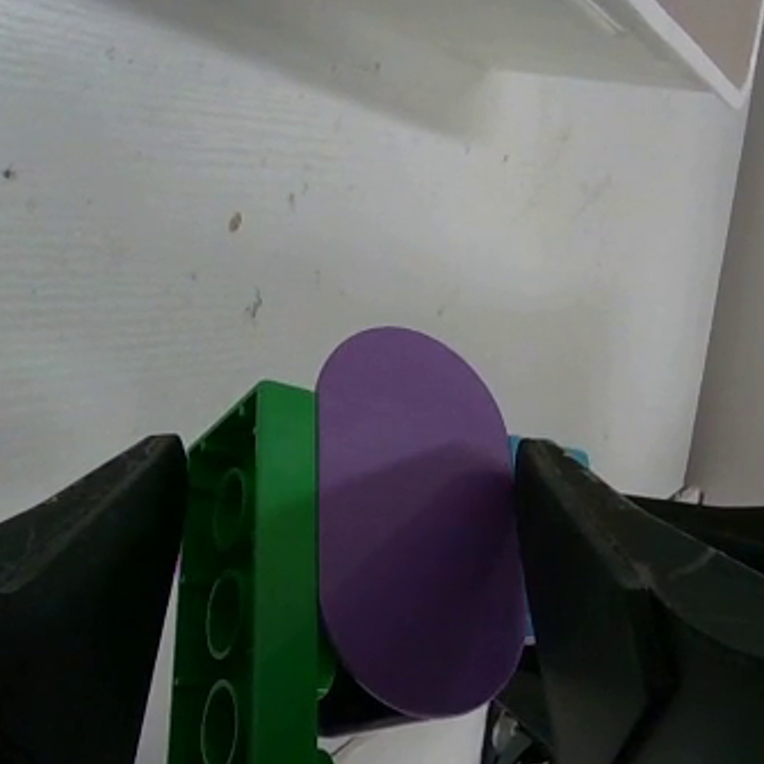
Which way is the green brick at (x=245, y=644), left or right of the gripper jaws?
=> Left
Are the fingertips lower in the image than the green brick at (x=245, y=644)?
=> No
